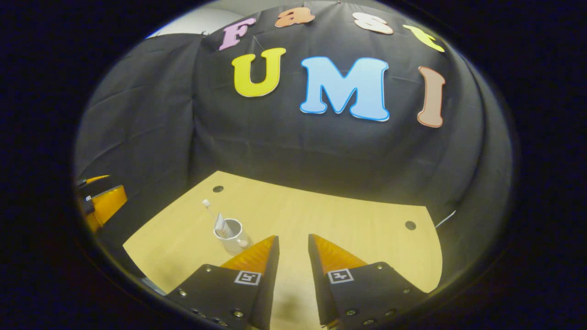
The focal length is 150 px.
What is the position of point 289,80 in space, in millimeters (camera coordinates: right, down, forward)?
(-21, -448, 553)

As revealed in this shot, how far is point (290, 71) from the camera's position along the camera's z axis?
1.728 ft

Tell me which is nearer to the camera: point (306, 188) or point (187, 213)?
point (187, 213)

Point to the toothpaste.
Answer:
(221, 224)

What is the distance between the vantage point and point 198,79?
74.3cm

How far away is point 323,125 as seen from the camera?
0.592 m

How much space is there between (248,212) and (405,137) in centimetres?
71.7

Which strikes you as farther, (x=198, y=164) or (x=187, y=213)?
(x=198, y=164)

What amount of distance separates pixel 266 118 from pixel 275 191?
40.5 centimetres

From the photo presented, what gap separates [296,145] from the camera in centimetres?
68.8

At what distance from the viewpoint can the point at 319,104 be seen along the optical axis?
1.812 ft

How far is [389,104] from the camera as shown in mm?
430

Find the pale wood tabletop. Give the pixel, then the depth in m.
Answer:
(321, 215), 0.537 m

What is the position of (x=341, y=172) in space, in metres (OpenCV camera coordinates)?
(0.216, 0.018, 0.651)

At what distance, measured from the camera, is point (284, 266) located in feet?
1.091

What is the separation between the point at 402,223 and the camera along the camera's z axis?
0.447 metres

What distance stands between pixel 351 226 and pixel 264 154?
58.7cm

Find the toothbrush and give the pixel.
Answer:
(207, 206)

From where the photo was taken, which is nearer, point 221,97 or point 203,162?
point 221,97

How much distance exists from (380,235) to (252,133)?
0.808m
